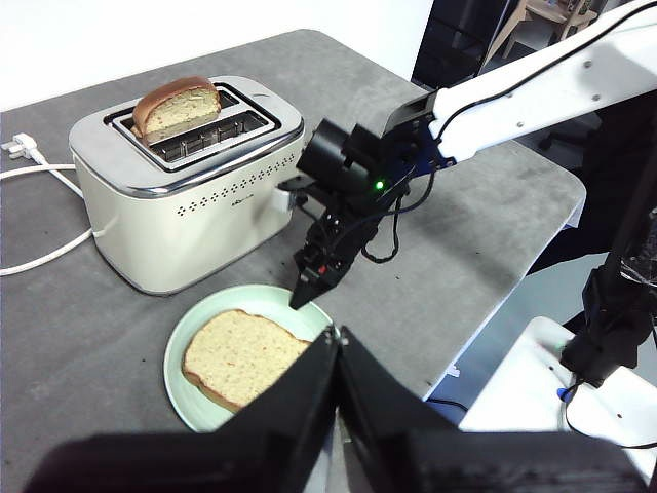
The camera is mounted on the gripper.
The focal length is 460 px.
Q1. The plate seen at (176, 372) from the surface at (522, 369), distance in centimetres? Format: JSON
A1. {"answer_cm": 41.8}

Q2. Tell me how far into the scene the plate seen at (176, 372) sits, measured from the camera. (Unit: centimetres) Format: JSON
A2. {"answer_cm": 50.7}

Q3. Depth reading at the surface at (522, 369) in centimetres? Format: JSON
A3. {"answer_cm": 59.3}

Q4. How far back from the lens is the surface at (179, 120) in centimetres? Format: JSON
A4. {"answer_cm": 51.1}

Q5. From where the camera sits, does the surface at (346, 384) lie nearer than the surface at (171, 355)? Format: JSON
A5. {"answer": true}

